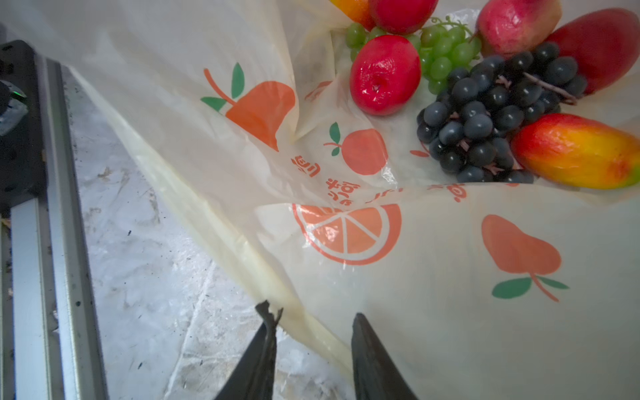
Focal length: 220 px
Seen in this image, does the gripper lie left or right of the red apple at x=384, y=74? Left.
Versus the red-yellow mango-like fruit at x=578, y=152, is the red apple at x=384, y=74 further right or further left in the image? Left.
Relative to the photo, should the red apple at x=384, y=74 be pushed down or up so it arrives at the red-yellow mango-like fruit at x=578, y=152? Down.
